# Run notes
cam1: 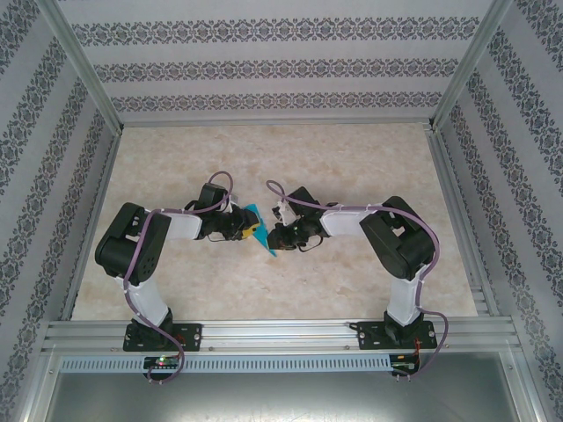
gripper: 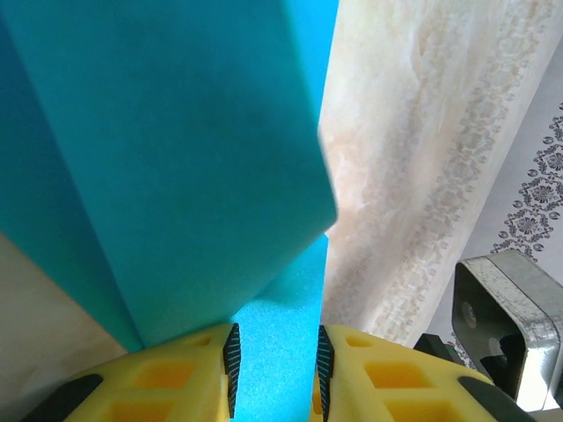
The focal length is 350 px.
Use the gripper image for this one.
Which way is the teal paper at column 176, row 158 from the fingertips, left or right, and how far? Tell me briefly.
Just about 0.018 m to the left.

